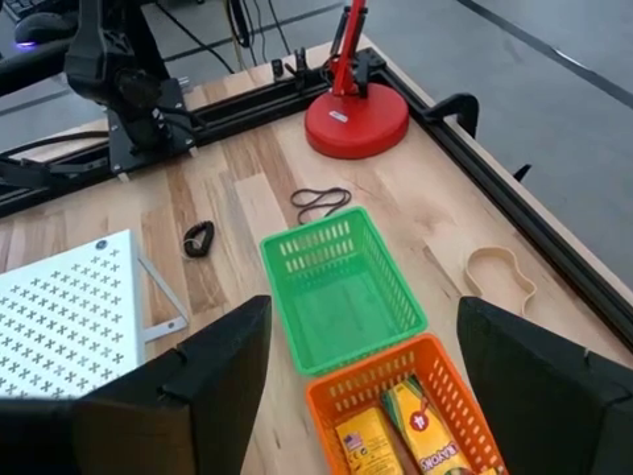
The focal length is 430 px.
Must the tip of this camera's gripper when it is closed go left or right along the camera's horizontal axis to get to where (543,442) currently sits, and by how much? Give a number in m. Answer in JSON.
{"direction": "right", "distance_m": 0.025}

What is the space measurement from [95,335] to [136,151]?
397 millimetres

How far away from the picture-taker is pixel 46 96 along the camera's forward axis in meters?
2.650

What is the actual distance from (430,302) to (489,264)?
0.077 meters

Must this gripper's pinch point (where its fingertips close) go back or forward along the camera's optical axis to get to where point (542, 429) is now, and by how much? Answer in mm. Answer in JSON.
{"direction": "back", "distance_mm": 39}

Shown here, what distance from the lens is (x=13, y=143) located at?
2368mm

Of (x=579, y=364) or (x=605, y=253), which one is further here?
(x=605, y=253)

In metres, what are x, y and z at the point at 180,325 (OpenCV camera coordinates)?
(-0.143, 0.092, 0.453)

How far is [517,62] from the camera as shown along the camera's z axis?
219.1cm

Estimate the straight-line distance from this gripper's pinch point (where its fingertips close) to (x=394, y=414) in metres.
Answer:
0.269

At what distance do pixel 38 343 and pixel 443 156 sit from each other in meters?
0.474

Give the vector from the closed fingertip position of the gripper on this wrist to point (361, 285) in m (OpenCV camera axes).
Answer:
(0.035, 0.031, 0.341)

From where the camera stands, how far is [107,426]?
41 mm

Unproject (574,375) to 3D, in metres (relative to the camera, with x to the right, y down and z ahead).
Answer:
(0.039, 0.021, 0.064)

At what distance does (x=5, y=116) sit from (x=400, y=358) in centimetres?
304.3

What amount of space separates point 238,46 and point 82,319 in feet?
4.561

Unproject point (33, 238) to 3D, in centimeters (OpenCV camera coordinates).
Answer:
(-38.1, 0.1, 58.1)

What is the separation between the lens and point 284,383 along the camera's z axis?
0.397 m

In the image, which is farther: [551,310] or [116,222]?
[116,222]

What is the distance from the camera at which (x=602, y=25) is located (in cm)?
228.1

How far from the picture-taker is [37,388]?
0.912 feet

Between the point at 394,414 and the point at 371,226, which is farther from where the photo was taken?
the point at 371,226

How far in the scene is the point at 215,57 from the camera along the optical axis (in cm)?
260.5

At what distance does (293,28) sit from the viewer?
2.783 metres

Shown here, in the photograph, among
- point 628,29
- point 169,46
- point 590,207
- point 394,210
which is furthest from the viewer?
point 169,46

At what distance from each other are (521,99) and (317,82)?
5.499ft

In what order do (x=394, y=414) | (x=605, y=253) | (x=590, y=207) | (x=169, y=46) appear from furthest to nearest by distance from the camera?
(x=169, y=46) → (x=590, y=207) → (x=605, y=253) → (x=394, y=414)
